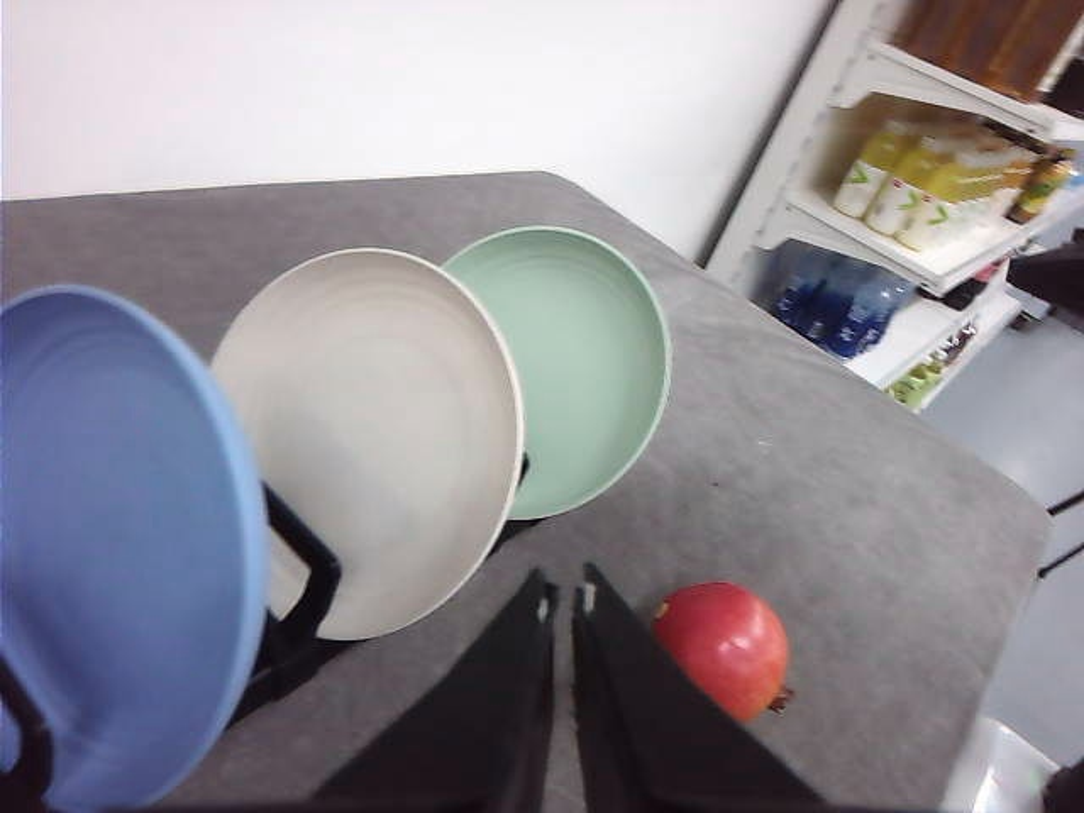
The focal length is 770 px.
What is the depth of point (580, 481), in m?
0.497
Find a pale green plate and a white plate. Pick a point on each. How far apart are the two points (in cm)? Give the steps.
Pale green plate: at (578, 314), depth: about 53.8 cm
White plate: at (366, 373), depth: about 43.4 cm
Difference in the image plane: about 13.0 cm
Depth difference = 53.8 - 43.4 = 10.4 cm
Total distance = sqrt(difference in the image plane^2 + depth difference^2) = sqrt(13.0^2 + 10.4^2) = 16.6 cm
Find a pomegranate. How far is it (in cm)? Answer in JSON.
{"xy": [720, 630], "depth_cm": 43.6}
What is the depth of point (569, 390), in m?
0.531
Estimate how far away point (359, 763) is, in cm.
7.3
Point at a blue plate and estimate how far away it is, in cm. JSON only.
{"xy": [132, 566], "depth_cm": 32.3}
